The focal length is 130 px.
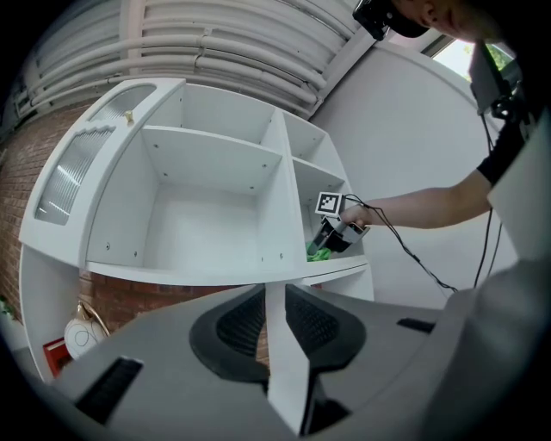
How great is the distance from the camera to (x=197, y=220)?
42.2cm

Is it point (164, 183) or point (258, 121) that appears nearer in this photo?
point (164, 183)

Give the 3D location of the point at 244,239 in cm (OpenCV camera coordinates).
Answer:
(-11.5, 7.0, 47.7)

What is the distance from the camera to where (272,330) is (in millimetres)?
377

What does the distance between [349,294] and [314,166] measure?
18.88 inches

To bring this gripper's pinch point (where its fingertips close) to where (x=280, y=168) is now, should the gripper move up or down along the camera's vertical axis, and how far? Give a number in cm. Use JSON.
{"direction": "up", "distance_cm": 20.6}

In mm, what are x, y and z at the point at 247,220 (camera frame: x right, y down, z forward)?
(-110, 2, 504)

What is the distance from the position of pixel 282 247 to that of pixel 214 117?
0.619 meters

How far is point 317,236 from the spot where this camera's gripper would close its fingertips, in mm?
274

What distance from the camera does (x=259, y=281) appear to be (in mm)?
211

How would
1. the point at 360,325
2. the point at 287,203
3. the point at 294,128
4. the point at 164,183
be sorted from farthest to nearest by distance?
the point at 294,128 > the point at 164,183 > the point at 287,203 > the point at 360,325

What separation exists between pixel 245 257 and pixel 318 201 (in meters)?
0.314

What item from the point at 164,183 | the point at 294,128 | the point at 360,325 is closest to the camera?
the point at 360,325

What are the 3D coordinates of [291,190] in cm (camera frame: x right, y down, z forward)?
(4.0, -7.5, 31.9)

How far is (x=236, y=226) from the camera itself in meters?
0.479

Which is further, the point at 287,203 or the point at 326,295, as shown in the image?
the point at 287,203

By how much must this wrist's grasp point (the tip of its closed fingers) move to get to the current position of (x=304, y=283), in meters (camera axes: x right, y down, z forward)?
(0.052, 0.078, 0.141)

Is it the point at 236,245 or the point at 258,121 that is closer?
the point at 236,245

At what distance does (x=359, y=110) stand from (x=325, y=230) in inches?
43.19

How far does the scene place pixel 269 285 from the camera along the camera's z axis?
0.404 metres

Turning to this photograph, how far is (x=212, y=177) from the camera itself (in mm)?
413

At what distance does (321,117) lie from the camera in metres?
1.092

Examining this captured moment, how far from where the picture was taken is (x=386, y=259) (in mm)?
572

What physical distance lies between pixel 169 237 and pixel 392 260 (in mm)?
1013

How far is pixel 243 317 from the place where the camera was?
0.074 m

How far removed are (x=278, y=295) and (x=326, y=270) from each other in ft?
0.534

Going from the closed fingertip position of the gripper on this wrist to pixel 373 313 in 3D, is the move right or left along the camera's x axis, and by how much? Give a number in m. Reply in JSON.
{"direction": "right", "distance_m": 0.043}
